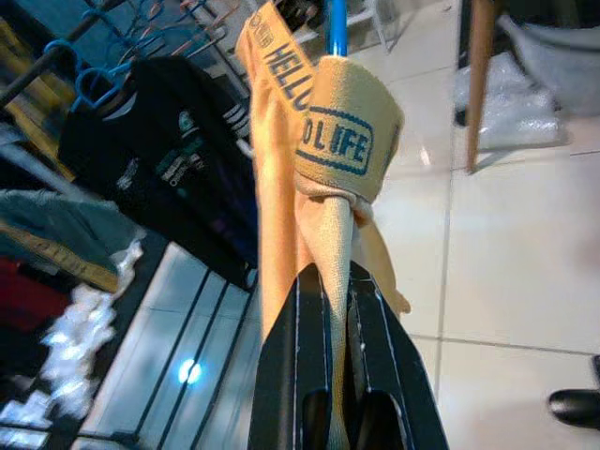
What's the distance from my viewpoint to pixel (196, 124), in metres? 0.877 m
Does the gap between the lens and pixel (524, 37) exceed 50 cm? Yes
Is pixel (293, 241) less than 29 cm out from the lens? Yes
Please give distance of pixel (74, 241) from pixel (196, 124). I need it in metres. 0.380 m
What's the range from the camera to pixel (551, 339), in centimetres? 84.4 cm
